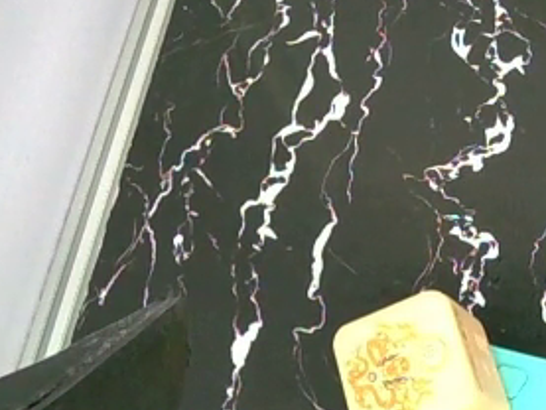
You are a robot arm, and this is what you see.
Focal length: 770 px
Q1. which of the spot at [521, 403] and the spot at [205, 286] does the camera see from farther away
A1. the spot at [205, 286]

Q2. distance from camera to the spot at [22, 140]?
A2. 548 mm

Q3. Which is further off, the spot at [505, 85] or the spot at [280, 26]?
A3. the spot at [280, 26]

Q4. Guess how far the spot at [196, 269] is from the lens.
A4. 480 mm

